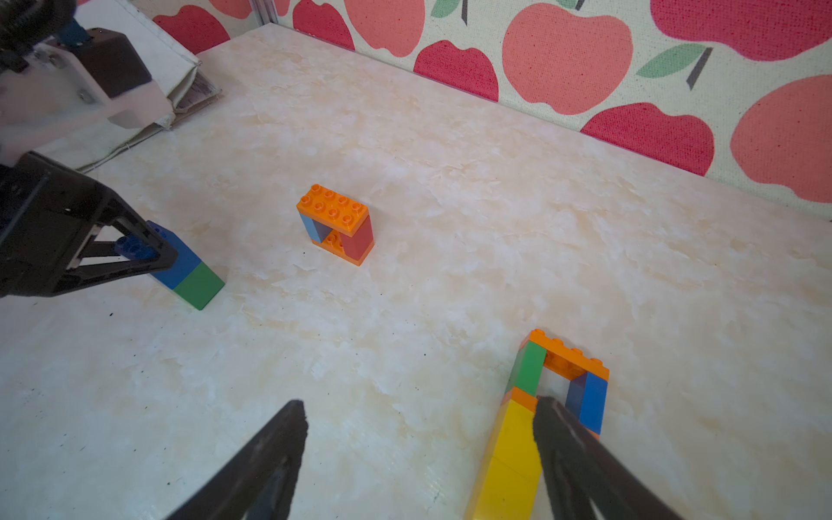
If the arms must not cross, with one working from the image's left and the other from its right, which object goes to the right arm, the blue brick at (180, 261) or the yellow-stemmed build at (512, 450)?

the yellow-stemmed build

For a viewer looking at a mirror reflection of this photo, which item sits on the left-hand side, the blue brick at (180, 261) or the yellow-stemmed build at (512, 450)?

the yellow-stemmed build

Scanning upward from the bottom edge of the image, which of the yellow-stemmed build at (512, 450) or the blue brick at (180, 261) do you hit first?

the yellow-stemmed build

